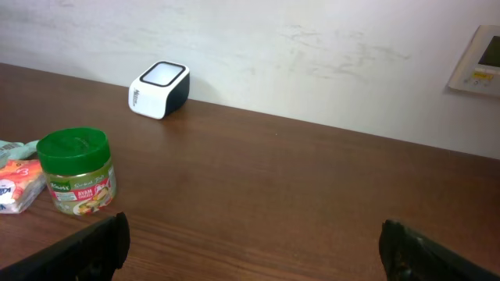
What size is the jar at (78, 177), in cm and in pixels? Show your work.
Real span ≈ 9.9 cm
Edges: (69, 129), (86, 213)
Span in pixels = √((86 − 69)² + (213 − 129)²) = 86 px
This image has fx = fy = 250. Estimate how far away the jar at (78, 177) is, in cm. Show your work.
Depth = focal length × real span / span in pixels = 250 × 9.9 / 86 = 28.8 cm
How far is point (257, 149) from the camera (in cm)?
48.2
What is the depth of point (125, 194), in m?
0.333
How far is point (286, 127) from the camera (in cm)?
58.3
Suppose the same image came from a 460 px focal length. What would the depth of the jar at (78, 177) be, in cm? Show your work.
Depth = focal length × real span / span in pixels = 460 × 9.9 / 86 = 53.0 cm
